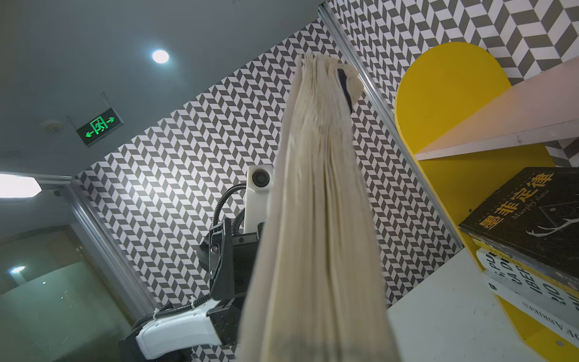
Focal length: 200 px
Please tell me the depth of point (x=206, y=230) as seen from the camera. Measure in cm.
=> The depth is 64.1 cm.
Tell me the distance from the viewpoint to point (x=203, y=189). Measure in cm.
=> Estimated at 64.3 cm.
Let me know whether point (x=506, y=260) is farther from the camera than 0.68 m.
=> No
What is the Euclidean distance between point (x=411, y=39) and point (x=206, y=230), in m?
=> I'd say 0.725 m.
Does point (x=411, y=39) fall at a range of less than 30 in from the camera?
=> Yes
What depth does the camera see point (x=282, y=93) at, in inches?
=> About 26.3 in from the camera.
